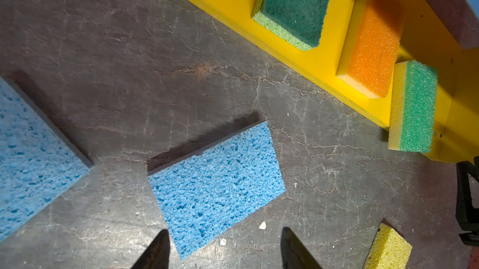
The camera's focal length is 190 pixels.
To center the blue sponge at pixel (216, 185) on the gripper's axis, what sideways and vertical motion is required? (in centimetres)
Left: 0.6 cm and down: 3.2 cm
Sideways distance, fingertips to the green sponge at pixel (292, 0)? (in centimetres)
Right: 6.5 cm
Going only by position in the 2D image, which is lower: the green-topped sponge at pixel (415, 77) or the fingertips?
The fingertips
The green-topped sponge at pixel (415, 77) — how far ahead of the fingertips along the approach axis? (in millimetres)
201 mm
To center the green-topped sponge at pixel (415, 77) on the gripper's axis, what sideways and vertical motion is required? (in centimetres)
Right: 26.5 cm and up: 3.0 cm
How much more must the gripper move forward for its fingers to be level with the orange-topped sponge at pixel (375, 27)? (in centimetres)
18.7 cm
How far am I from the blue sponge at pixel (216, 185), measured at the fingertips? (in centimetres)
8.0 cm
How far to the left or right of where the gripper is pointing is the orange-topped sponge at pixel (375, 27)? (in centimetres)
Right: 17.9 cm
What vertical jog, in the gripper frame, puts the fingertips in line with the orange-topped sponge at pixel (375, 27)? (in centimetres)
Up: 8.8 cm
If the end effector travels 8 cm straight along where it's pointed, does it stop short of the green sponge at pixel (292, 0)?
Yes
